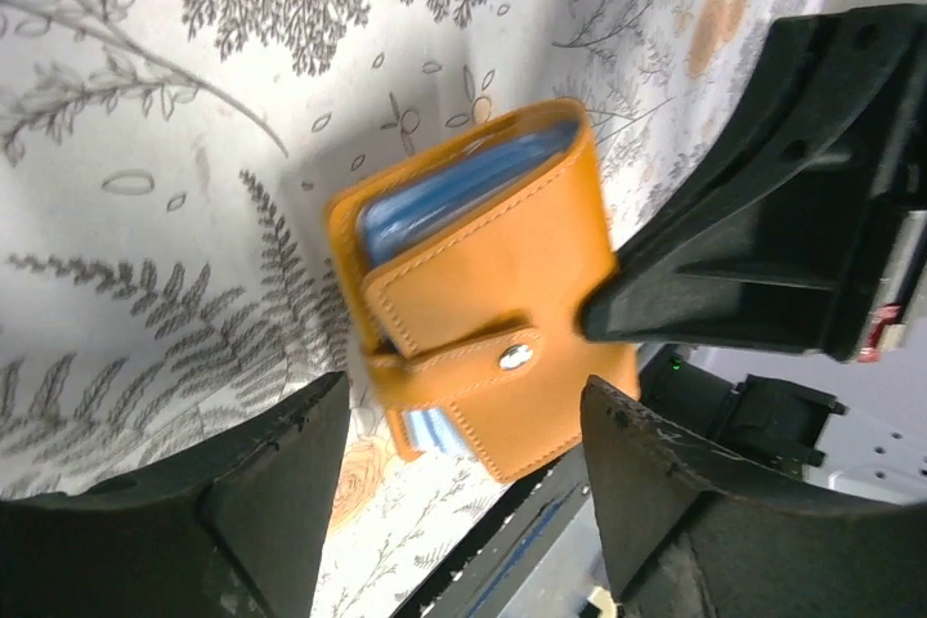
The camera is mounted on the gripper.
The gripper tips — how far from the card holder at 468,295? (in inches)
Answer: 1.0 inches
